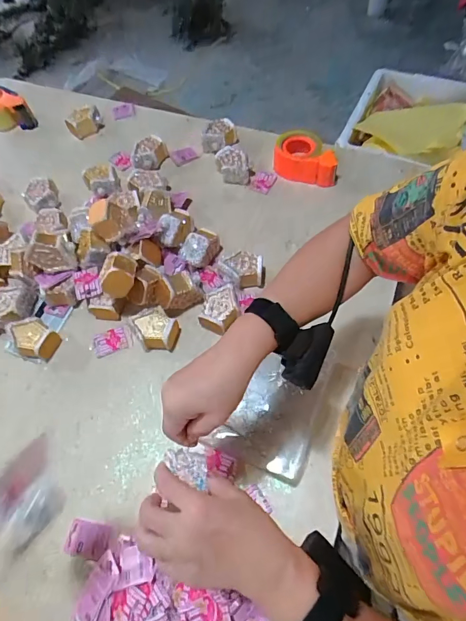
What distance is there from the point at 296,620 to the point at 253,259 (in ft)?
1.780

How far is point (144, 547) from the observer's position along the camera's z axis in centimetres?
35.7

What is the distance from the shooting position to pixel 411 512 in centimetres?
28.1

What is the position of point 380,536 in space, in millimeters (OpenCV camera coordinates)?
(125, 191, 336)

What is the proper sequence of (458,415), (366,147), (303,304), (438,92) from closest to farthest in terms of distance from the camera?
(458,415)
(303,304)
(366,147)
(438,92)

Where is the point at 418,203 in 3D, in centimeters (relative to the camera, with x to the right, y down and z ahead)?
(16.0, -9.2, 34.2)

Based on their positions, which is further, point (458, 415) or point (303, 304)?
point (303, 304)

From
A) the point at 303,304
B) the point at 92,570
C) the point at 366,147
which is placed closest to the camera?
the point at 303,304

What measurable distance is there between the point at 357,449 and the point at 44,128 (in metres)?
1.066

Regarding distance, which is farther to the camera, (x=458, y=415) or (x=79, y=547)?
(x=79, y=547)

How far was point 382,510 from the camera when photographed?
33.2 cm

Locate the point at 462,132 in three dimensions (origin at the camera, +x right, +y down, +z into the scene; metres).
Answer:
(0.581, -0.451, 1.002)

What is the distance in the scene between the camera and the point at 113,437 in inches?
25.20

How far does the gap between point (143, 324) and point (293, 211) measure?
0.398 meters

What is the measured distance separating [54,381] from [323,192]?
0.656 m

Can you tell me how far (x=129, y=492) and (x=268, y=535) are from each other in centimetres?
31.8

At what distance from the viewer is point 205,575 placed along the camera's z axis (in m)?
0.334

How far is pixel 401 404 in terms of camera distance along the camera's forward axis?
31.3cm

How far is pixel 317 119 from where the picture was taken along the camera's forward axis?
2.298 m

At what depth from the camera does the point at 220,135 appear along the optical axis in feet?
2.976

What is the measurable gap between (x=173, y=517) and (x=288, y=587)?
0.367ft

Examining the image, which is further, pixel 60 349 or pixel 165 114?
pixel 165 114

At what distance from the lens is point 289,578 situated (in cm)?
33.3
